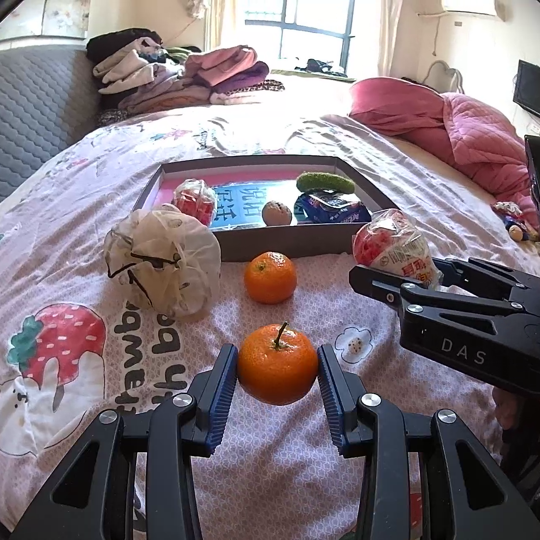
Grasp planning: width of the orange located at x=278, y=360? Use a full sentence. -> The span of the orange located at x=278, y=360 from edge to edge is 1.4 inches.
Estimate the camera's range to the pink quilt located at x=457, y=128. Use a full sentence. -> Along the camera's viewing axis, the pink quilt is 21.5 inches out.
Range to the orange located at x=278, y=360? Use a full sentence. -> From the viewpoint of this photo, the orange located at x=278, y=360 is 4.1 inches away.
